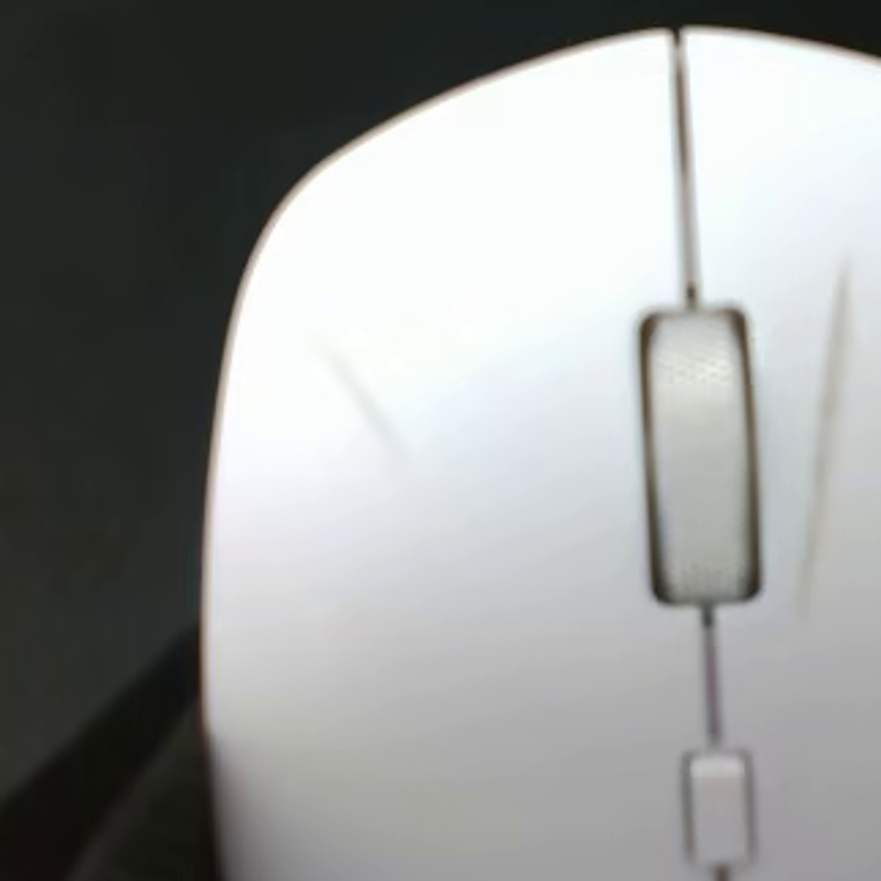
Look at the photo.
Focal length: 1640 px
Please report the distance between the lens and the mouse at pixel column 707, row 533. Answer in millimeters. Roughly 101 mm from the viewpoint.
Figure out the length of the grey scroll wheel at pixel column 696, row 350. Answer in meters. It comes to about 0.018 m.
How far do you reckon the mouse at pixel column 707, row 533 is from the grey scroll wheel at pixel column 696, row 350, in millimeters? approx 11 mm
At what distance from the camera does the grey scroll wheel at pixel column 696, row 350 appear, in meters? Estimated at 0.102 m.
